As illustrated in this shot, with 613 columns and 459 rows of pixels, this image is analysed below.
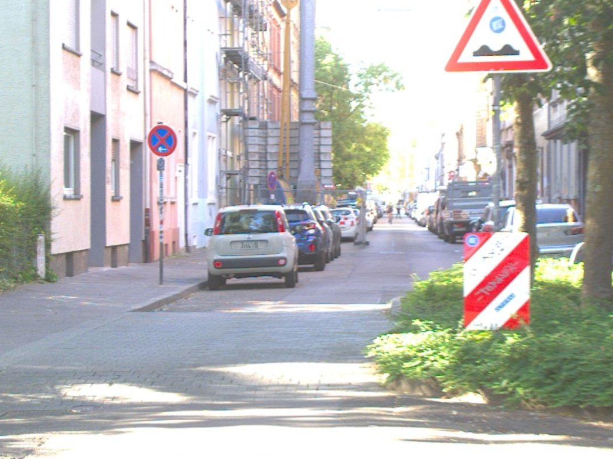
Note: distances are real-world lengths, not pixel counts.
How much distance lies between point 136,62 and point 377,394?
28.5 m

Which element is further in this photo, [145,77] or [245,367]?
[145,77]

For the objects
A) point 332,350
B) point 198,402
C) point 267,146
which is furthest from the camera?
point 267,146

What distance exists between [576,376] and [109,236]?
25329 mm

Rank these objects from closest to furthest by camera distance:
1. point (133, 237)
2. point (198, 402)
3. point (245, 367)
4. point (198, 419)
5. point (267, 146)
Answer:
point (198, 419) → point (198, 402) → point (245, 367) → point (133, 237) → point (267, 146)

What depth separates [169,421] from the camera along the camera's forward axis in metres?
14.2

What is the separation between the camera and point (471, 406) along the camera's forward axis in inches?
570

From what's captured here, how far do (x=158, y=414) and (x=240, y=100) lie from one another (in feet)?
174

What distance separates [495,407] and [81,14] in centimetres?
2217

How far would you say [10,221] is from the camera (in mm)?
29650

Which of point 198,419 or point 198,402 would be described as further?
point 198,402

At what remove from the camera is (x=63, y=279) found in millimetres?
33579

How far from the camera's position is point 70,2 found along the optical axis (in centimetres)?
3410

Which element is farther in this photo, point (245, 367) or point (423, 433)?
point (245, 367)

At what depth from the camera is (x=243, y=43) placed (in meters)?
69.1

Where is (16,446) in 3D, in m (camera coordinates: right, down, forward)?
(-1.93, 1.44, 12.76)

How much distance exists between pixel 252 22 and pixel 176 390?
57.6m

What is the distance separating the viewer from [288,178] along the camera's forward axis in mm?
59291

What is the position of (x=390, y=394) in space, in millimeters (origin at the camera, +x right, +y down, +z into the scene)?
(662, 1298, 15290)

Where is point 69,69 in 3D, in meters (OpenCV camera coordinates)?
(-4.20, -2.81, 34.08)

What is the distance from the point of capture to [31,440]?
43.3 ft

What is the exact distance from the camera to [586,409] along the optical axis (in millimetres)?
13601

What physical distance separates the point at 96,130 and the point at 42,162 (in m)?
3.35
